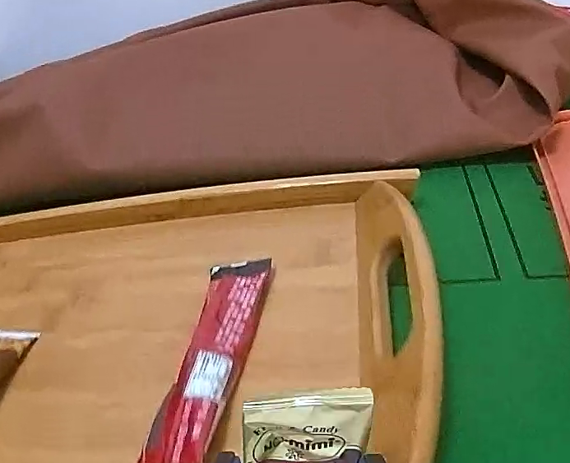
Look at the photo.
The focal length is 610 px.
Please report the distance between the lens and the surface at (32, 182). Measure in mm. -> 480 mm or so.
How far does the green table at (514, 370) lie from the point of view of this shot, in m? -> That's 0.27 m.
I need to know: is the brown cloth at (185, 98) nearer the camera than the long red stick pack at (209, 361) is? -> no
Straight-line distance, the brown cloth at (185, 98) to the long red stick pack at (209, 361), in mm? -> Roughly 281 mm.
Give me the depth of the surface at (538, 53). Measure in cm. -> It's 46 cm away.
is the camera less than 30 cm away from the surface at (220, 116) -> no
